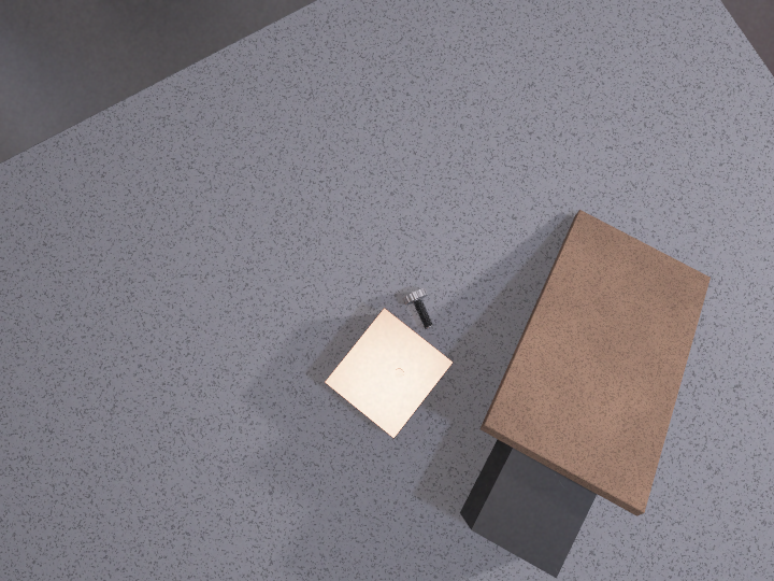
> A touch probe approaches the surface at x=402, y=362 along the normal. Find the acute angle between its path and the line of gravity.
1°.
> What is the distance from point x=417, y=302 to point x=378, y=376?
3 inches.
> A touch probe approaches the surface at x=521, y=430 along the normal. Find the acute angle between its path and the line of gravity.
23°.
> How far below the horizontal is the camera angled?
81°.
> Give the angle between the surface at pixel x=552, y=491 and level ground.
0°.
